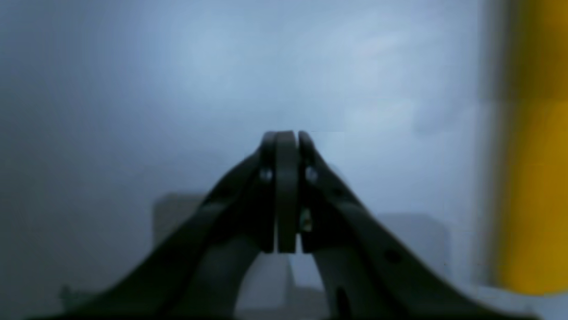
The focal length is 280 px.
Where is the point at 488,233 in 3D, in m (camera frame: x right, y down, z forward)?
(0.105, 0.038, 0.144)

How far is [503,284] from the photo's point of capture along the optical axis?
147 millimetres

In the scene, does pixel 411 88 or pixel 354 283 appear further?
pixel 411 88

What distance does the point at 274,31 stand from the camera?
0.142 metres

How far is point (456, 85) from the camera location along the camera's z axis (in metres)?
0.137

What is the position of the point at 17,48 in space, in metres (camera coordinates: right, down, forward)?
(-0.152, -0.063, 0.157)

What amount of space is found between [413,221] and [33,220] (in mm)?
219

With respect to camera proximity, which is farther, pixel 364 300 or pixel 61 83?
pixel 61 83

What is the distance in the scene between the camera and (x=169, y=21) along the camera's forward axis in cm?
14.7

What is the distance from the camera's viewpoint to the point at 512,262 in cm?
14.4

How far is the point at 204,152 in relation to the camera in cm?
15.3

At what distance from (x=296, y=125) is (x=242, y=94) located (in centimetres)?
3.3

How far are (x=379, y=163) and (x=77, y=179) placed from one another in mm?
169

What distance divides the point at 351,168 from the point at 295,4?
8.7cm

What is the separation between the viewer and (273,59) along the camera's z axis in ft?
0.473

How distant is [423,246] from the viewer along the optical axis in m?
0.147

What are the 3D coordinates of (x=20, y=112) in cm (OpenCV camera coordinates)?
(-15.3, -2.8, 16.1)

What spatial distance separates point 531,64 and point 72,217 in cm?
25.6

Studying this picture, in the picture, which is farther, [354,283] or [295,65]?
[295,65]

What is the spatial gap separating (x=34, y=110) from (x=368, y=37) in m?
0.190

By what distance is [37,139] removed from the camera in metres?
0.162
